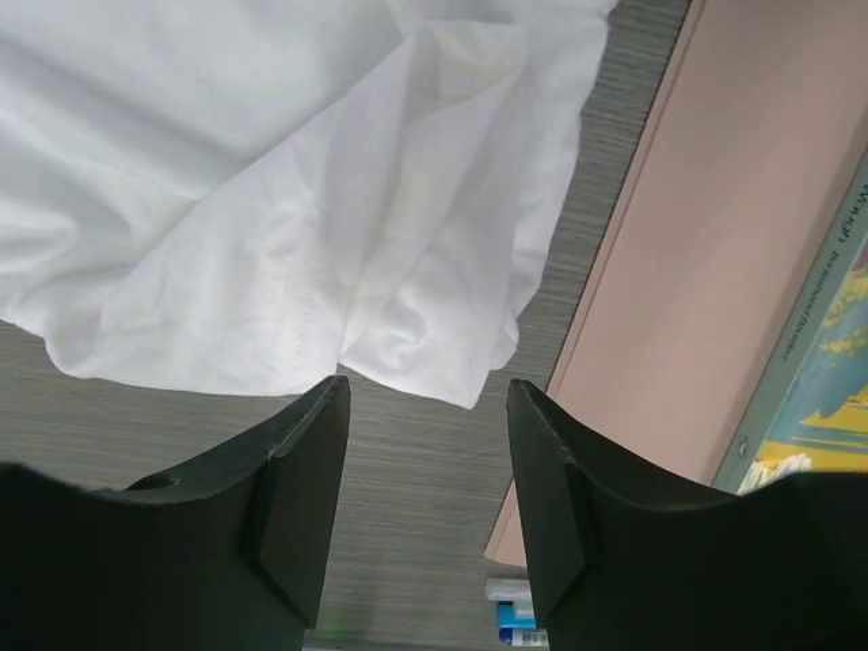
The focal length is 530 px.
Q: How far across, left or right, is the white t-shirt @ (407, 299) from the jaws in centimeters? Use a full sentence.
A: The sideways correction needed to align the end effector with the white t-shirt @ (407, 299) is 0.7 centimeters to the left.
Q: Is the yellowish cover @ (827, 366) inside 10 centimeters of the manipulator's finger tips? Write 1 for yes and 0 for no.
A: 0
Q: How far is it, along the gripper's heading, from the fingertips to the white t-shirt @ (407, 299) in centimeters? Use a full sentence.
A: Measured along the approach axis, the fingertips are short of the white t-shirt @ (407, 299) by 4.1 centimeters.
